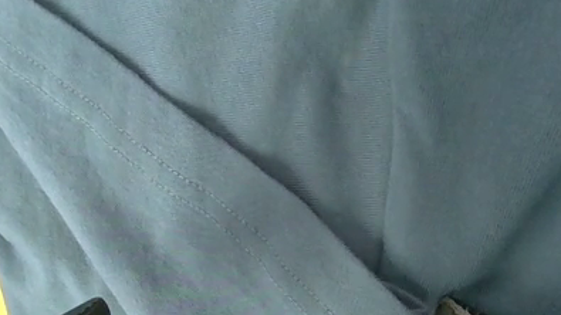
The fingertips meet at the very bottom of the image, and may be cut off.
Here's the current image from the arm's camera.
Are the gripper fingertips closer than 100 millimeters to the grey cloth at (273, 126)?
(1) Yes (2) No
(1)
